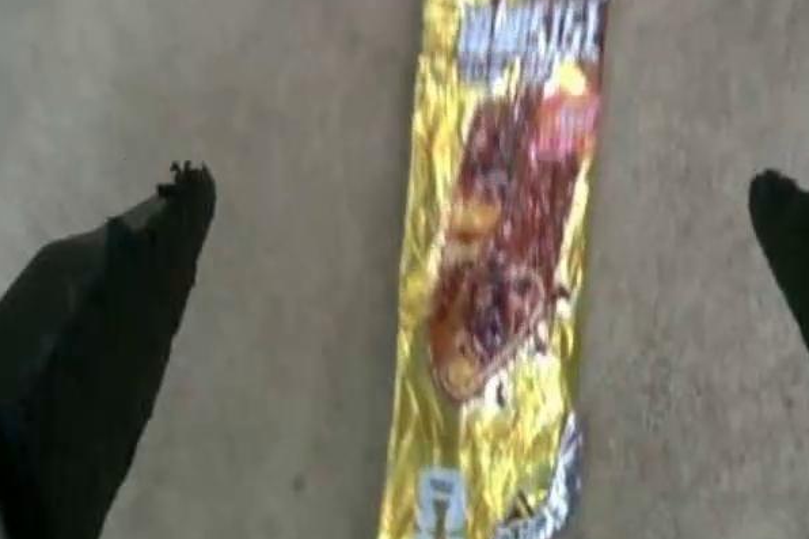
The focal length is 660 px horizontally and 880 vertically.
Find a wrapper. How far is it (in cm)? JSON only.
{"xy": [505, 249], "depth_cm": 24.8}
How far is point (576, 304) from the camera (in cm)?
25.4
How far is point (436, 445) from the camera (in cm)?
23.4
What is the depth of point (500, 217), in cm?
25.0
